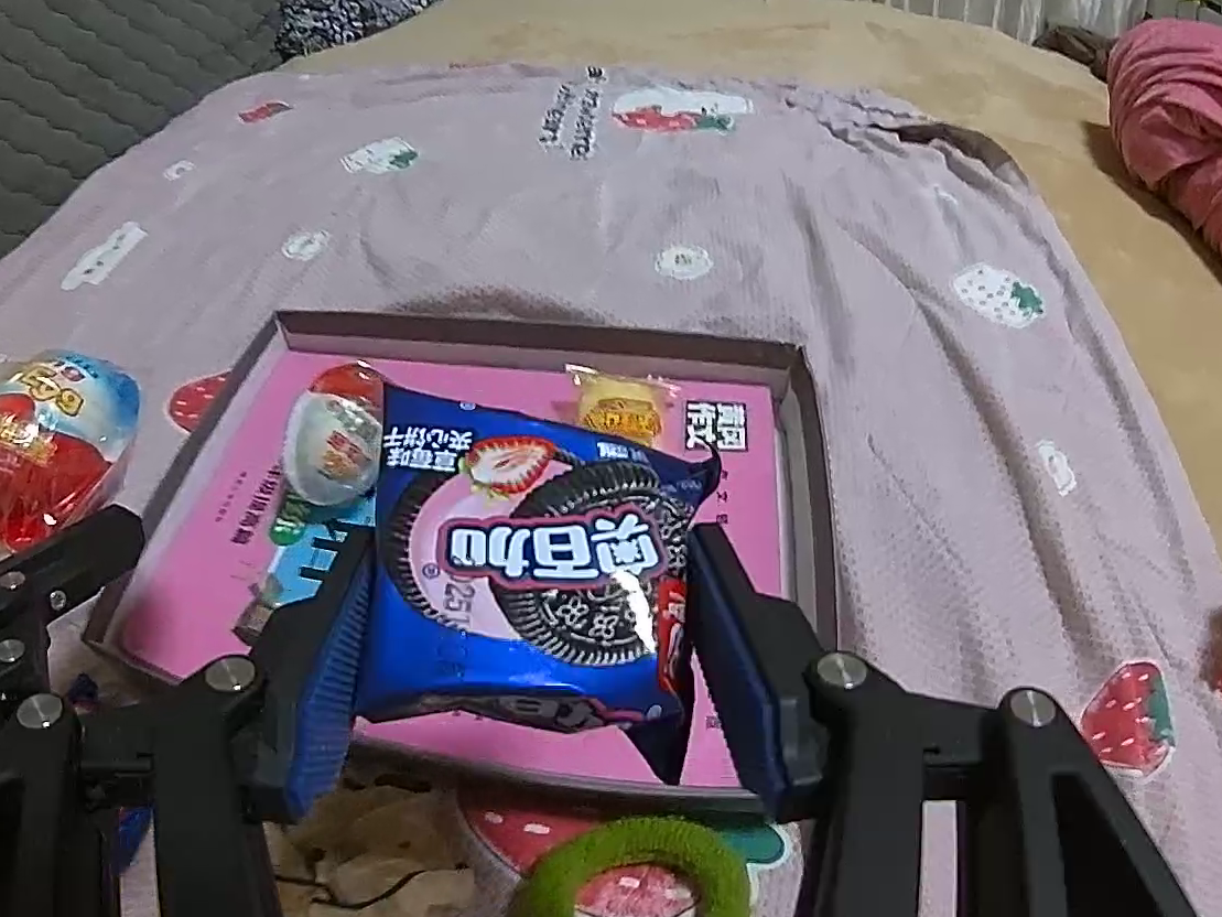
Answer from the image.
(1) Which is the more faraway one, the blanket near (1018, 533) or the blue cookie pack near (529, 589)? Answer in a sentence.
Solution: Of the blanket near (1018, 533) and the blue cookie pack near (529, 589), the more distant from the viewpoint is the blanket.
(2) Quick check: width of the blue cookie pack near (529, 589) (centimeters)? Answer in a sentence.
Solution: The real-world width of the blue cookie pack near (529, 589) is close to 4.8 cm.
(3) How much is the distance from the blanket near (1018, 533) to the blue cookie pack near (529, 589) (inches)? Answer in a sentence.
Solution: The distance separating the blanket near (1018, 533) and the blue cookie pack near (529, 589) is roughly 11.5 in.
